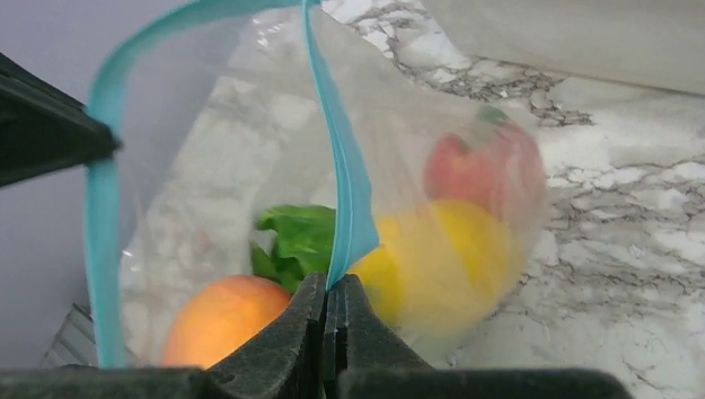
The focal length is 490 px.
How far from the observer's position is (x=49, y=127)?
184mm

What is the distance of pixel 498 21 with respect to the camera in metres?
0.410

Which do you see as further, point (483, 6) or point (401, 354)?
point (483, 6)

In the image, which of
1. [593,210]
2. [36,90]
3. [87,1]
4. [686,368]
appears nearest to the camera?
[36,90]

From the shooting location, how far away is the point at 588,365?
331mm

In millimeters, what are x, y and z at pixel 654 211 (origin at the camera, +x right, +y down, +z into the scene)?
(220, 9, 352)

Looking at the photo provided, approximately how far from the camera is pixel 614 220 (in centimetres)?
36.4

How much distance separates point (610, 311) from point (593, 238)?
5.7cm

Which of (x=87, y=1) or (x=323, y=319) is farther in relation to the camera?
(x=87, y=1)

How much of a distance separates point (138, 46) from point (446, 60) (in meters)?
0.425

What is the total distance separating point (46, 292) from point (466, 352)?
0.586 meters

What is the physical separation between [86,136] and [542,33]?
0.345m

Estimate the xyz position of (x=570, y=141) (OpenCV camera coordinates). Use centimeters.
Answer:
(18.3, -4.9, 41.1)

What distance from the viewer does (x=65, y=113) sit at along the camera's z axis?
0.601 feet

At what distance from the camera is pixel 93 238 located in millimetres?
200

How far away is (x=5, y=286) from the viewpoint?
62.7cm

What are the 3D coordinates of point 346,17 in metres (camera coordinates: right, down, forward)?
(-0.007, -0.237, 0.650)

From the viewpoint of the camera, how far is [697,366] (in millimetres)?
299

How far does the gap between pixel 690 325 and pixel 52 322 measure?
2.459 ft

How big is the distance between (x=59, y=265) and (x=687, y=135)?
0.740 metres

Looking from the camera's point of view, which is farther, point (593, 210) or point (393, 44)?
point (393, 44)

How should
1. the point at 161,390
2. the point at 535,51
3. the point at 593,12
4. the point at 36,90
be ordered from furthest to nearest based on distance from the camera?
the point at 535,51 > the point at 593,12 > the point at 36,90 > the point at 161,390

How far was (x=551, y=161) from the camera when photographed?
412mm
